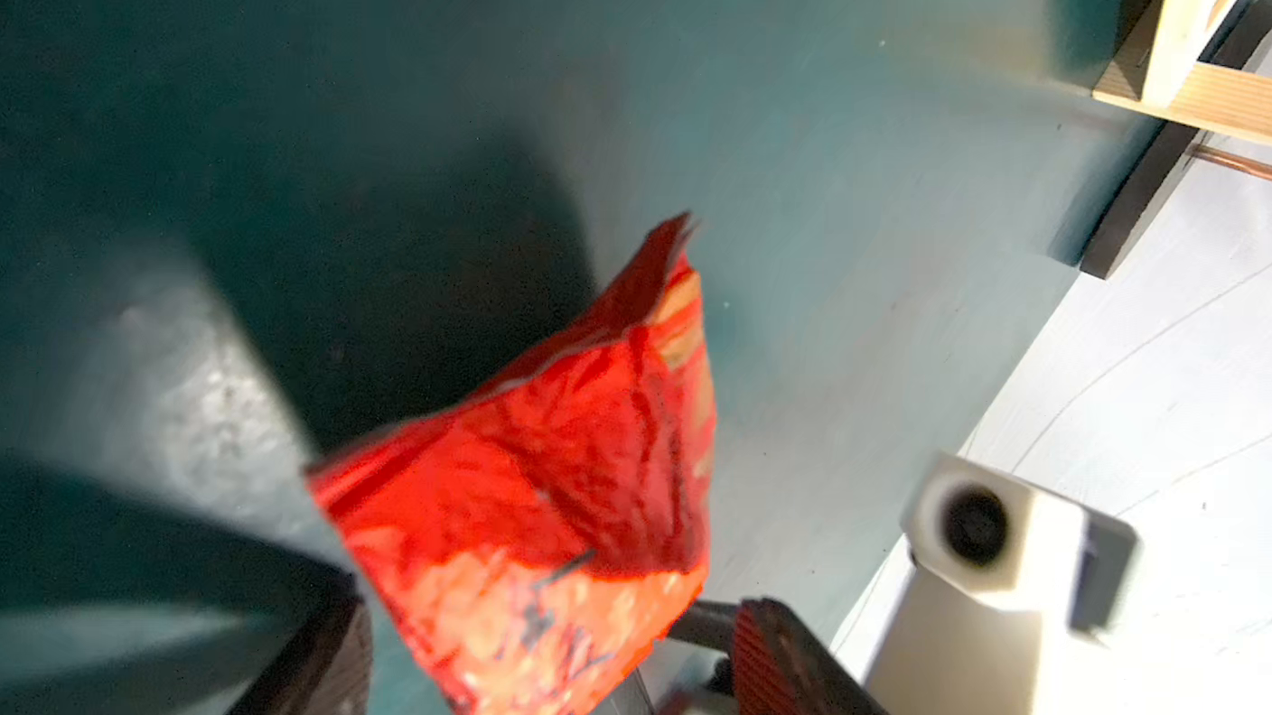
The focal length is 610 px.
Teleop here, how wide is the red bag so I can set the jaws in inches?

2.0

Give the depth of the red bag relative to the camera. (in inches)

3.1

